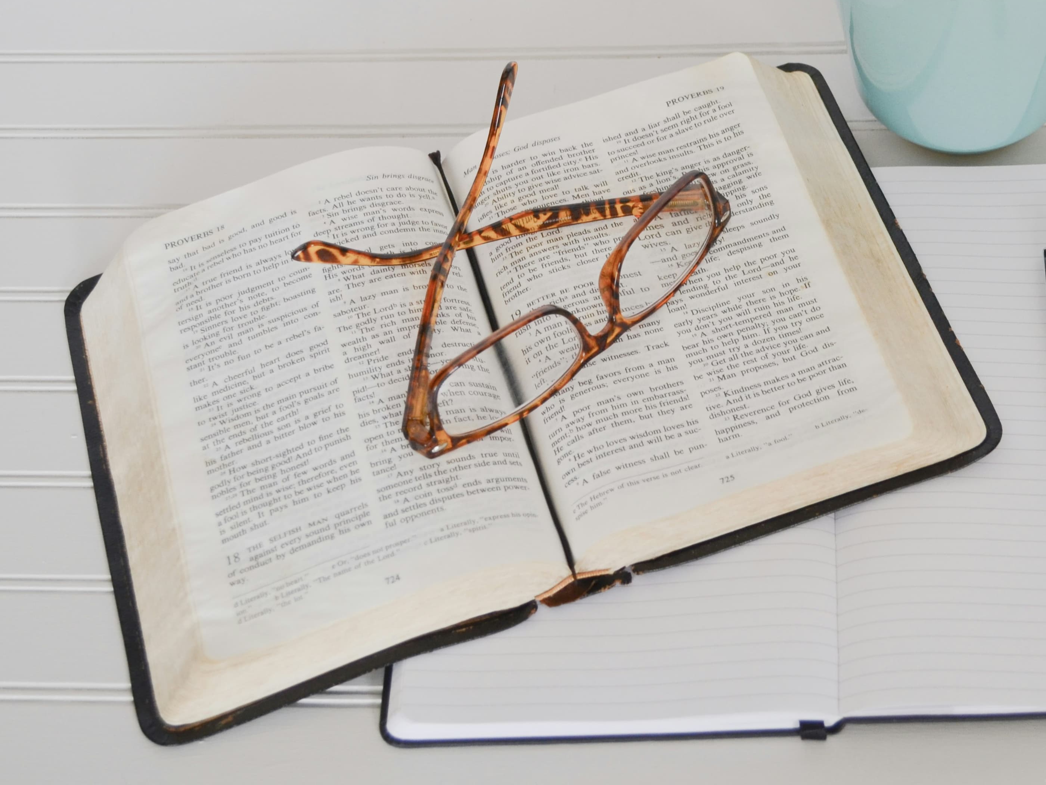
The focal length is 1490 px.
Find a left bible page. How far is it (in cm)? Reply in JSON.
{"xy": [311, 415], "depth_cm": 48.7}
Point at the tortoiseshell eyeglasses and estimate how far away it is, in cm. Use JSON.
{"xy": [542, 326], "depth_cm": 50.9}
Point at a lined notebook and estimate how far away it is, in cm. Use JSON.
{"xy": [956, 535], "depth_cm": 48.5}
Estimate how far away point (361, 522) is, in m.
0.47
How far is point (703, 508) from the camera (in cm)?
47.7
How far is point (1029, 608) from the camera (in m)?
0.47
